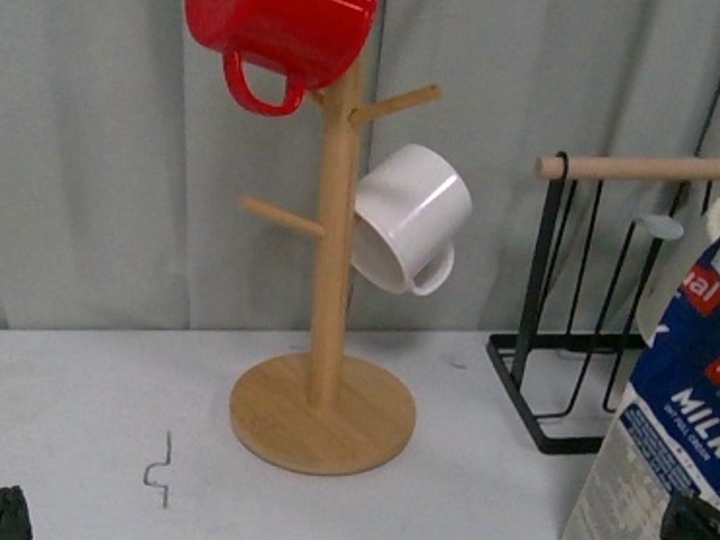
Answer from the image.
(1) In which direction and by how much should the end effector translate sideways to align with the cup at 412,199? No need to be exact.
Solution: right by 82 millimetres
